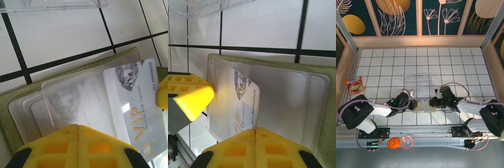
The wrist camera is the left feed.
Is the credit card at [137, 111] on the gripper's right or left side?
Right
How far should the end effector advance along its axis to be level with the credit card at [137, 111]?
30 mm
